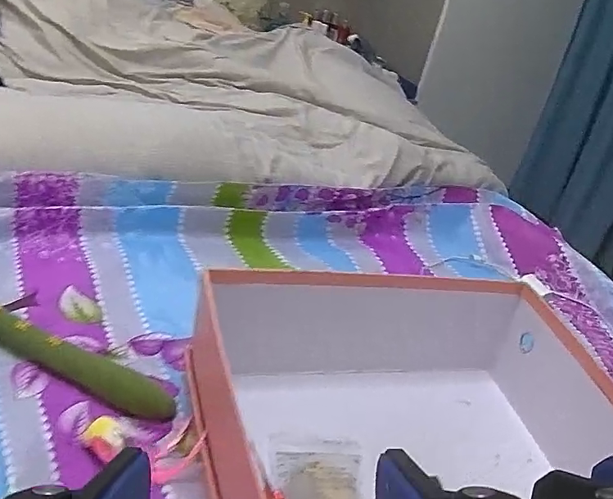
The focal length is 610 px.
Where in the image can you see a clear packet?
(318, 473)

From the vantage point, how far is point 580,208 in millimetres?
2298

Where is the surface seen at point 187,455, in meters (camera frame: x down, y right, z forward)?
(0.162, -0.094, 0.460)

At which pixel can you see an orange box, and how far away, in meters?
[606,392], 0.485 meters

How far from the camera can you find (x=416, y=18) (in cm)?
203.0

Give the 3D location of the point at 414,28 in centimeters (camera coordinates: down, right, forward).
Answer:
(-78.4, 38.5, 205.0)

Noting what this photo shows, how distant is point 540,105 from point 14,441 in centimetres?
243.8

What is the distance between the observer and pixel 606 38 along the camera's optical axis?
2.16 meters

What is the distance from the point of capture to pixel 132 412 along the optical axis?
0.48 meters

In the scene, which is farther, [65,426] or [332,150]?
[332,150]

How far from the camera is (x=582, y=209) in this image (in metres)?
2.29

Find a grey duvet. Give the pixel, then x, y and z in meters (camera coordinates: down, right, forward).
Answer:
(142, 84), at (-0.287, -0.275, 1.004)

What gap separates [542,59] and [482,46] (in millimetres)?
352

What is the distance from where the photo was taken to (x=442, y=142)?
1.18 metres

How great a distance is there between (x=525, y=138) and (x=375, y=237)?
1.89 meters

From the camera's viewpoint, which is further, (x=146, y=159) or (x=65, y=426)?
(x=146, y=159)

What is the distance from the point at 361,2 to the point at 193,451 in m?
2.15

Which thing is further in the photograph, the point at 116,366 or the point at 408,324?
the point at 408,324

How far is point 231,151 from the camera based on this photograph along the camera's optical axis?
2.664 ft

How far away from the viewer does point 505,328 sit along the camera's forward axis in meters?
0.62
